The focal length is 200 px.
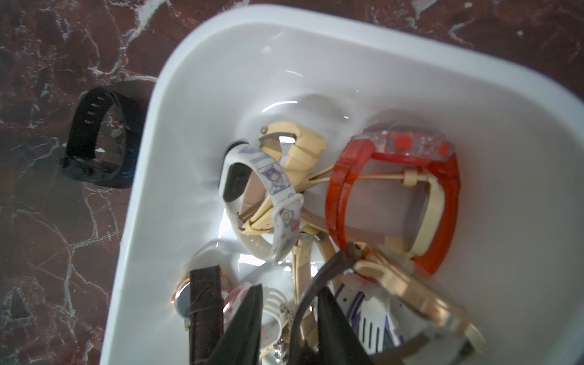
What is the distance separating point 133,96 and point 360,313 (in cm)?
23.0

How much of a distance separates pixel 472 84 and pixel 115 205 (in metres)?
0.266

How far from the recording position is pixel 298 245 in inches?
4.93

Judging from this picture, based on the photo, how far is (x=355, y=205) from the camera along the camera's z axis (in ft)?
0.423

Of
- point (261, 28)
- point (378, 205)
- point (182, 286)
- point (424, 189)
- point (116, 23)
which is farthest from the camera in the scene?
point (116, 23)

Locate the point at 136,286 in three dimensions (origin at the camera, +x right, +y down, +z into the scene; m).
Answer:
(-0.095, 0.063, 0.129)

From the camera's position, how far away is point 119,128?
18.7 cm

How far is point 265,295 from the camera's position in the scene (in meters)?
0.138

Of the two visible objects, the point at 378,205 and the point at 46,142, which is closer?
the point at 378,205

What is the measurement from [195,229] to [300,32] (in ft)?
0.439

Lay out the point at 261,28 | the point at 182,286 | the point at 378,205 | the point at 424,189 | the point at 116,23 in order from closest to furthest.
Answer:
1. the point at 261,28
2. the point at 424,189
3. the point at 378,205
4. the point at 182,286
5. the point at 116,23

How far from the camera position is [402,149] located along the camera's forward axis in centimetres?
8.7

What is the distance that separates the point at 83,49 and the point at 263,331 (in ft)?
0.908

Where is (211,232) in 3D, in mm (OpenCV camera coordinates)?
(-58, 38, 158)

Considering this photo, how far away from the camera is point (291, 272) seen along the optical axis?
0.147 metres

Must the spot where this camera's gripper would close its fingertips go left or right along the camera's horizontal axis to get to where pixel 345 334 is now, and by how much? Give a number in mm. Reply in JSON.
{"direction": "right", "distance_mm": 18}

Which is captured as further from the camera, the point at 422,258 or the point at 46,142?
the point at 46,142

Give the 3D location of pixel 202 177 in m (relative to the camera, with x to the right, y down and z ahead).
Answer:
(-0.056, -0.001, 0.138)

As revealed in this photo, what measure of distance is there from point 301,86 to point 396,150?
0.208ft

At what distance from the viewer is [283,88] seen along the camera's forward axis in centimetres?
12.4

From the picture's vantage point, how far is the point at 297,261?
128mm

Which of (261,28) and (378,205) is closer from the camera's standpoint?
(261,28)

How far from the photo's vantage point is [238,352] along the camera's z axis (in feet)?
0.199

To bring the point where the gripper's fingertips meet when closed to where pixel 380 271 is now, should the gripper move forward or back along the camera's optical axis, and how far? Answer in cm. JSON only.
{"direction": "back", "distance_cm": 1.7}

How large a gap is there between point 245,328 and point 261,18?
100 mm

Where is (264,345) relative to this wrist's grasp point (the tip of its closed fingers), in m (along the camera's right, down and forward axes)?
(-0.016, 0.055, 0.045)

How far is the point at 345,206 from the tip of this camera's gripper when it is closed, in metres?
0.047
